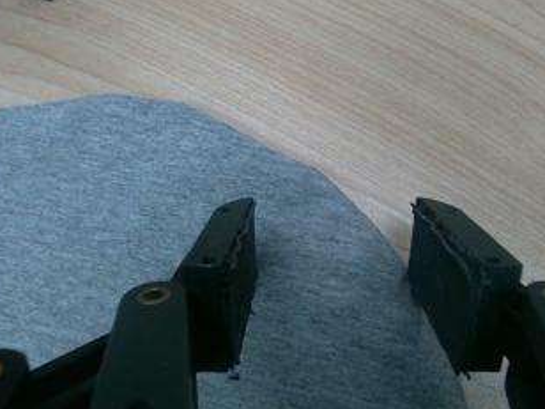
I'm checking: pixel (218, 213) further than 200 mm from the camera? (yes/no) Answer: no
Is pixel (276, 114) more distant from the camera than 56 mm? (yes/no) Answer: yes
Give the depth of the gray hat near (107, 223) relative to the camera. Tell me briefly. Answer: Maybe 125 mm.
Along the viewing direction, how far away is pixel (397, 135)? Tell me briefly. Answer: I'd say 123 mm.
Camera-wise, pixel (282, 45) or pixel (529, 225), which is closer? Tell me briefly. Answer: That would be pixel (529, 225).
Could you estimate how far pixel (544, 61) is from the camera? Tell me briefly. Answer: Maybe 124 mm.
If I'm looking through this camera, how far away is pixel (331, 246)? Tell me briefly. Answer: The depth is 116 mm.
